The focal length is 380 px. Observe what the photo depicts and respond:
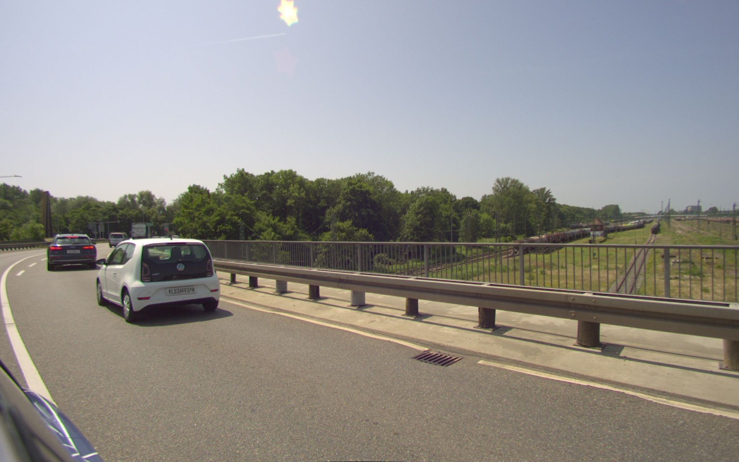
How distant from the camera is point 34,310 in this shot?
808 centimetres

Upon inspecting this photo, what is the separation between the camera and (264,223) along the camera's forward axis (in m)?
77.8

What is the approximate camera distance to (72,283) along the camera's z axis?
13.0 metres

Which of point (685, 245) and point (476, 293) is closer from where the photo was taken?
point (685, 245)

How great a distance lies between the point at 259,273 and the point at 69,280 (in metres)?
9.63

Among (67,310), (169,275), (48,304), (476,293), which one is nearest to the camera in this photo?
(169,275)

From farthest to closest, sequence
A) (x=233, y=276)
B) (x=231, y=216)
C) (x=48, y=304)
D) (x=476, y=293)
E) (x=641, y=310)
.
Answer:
(x=231, y=216)
(x=476, y=293)
(x=641, y=310)
(x=48, y=304)
(x=233, y=276)

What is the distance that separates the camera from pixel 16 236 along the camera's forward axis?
54373 millimetres

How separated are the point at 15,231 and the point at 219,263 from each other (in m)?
66.8

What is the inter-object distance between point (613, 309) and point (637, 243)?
144 ft

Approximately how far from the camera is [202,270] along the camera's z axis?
613 centimetres

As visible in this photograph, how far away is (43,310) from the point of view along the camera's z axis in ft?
26.3

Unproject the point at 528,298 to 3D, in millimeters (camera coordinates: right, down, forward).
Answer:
(20364, 8264, 47500)

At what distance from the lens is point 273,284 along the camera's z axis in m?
10.5

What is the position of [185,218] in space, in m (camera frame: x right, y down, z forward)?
(-33.66, -2.14, 72.48)

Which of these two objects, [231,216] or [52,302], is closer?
[52,302]

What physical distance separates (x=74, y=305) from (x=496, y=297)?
155 ft

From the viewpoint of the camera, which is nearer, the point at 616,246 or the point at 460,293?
the point at 616,246

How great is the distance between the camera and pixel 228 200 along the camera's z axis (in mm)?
78349

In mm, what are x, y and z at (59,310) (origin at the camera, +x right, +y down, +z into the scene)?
(-6404, 1647, 8076)

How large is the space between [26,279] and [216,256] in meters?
12.3

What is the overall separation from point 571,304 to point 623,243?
1675 inches

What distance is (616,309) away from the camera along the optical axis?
42.7 metres
